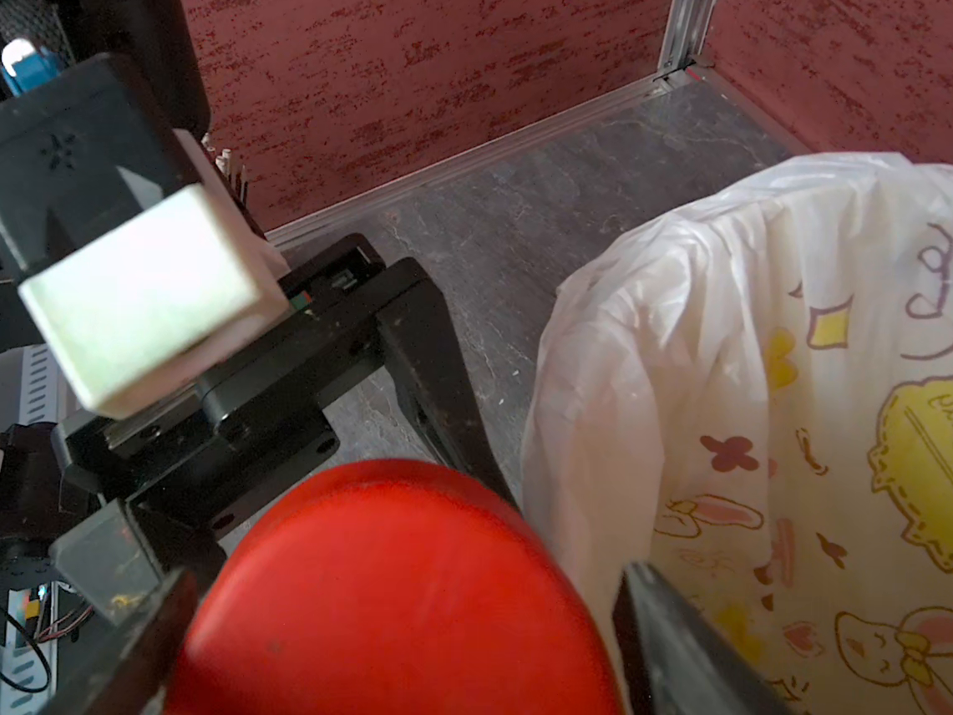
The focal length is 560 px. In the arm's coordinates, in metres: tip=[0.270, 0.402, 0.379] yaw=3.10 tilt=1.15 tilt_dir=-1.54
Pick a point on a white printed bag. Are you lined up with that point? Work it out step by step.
White printed bag: at (911, 446)
Spot straight below the gripper: (404, 605)
Gap right in the picture ≈ 0.197 m
Gap up in the picture ≈ 0.084 m
Picture right, in the arm's axes = (cos(yaw), sin(yaw)) = (cos(3.10), sin(3.10)) = (-0.999, 0.042)
Picture up, in the arm's axes = (-sin(yaw), cos(yaw)) = (-0.042, -0.999)
Move = gap right × picture right + gap up × picture up = 0.197 × (-0.999, 0.042) + 0.084 × (-0.042, -0.999) = (-0.200, -0.076) m
New position = tip + move = (0.270, 0.402) + (-0.200, -0.076) = (0.070, 0.326) m
Distance to move = √((-0.200)² + (-0.076)²) = 0.214 m
Lined up (within 0.02 m)? 0.214 ≥ 0.02, so no
